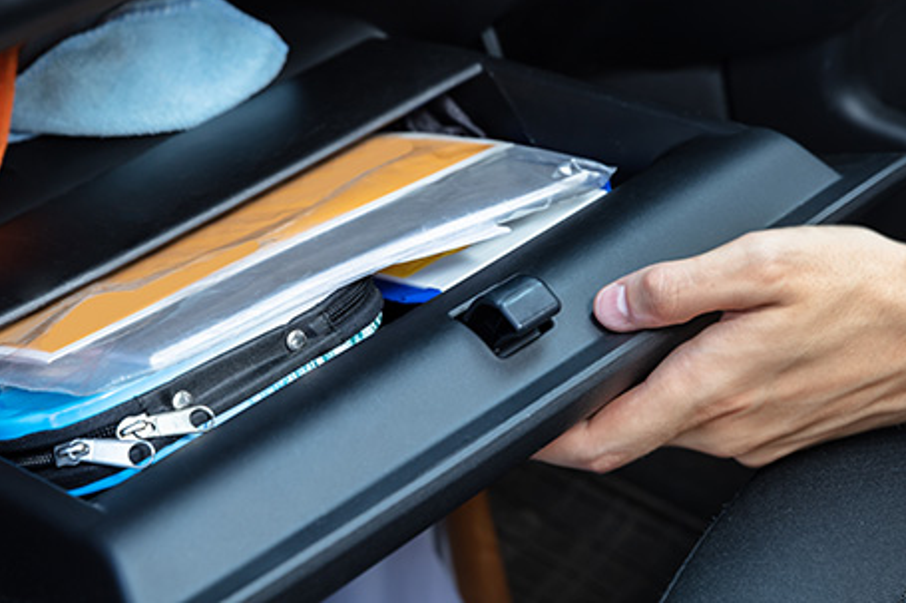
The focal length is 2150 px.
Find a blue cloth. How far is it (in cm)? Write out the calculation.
Position in the image: (150, 68)
Edges: (14, 106), (275, 32)
Span in pixels = √((275 - 14)² + (106 - 32)²) = 271 px
Actual span ≈ 12.0 cm
Distance from the camera = focal length × actual span / span in pixels = 2150 × 12.0 / 271 = 95.2 cm
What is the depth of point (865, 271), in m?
0.854
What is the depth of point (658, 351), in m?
0.828
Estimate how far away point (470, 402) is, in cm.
77.3
